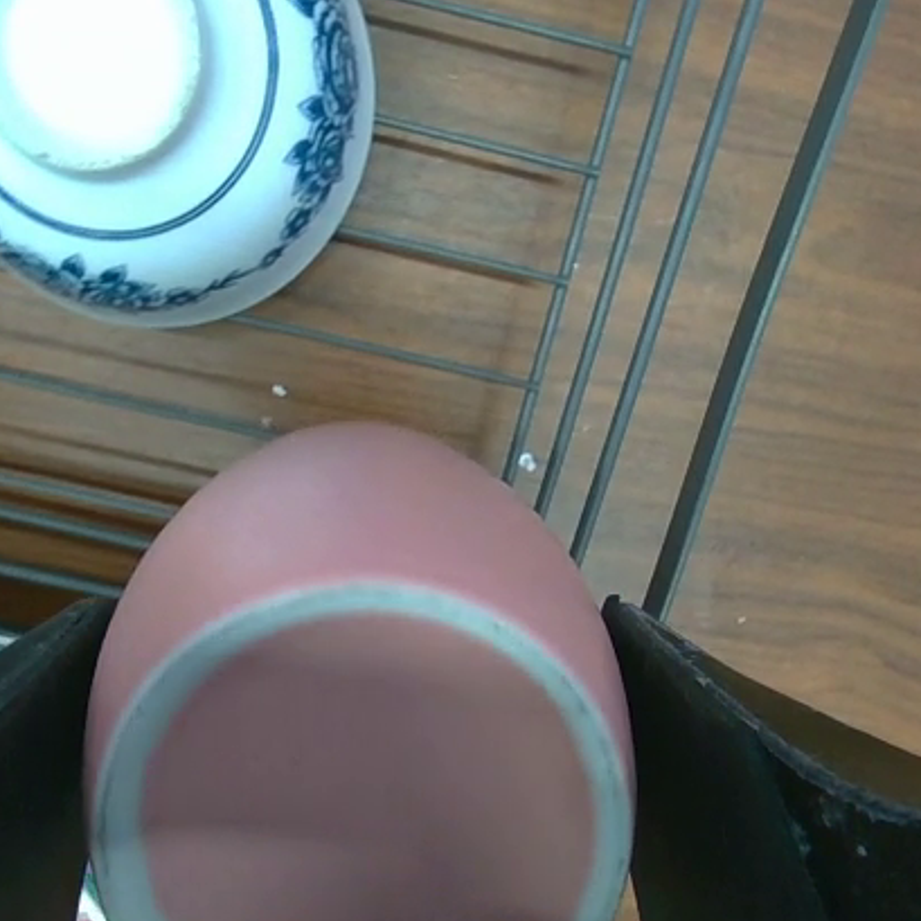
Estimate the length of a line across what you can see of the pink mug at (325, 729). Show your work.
Real size ≈ 6.7 cm
Opposite edges: (88, 729), (629, 729)
Apparent size = 629 - 88 = 541 px
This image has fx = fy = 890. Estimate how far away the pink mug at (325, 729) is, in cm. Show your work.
Depth = focal length * real size / apparent size = 890 * 6.7 / 541 = 11.0 cm
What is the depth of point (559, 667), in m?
0.107
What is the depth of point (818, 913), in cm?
7.7
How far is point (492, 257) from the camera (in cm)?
26.8
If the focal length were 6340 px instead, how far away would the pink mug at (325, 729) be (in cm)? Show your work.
Depth = focal length * real size / apparent size = 6340 * 6.7 / 541 = 78.5 cm
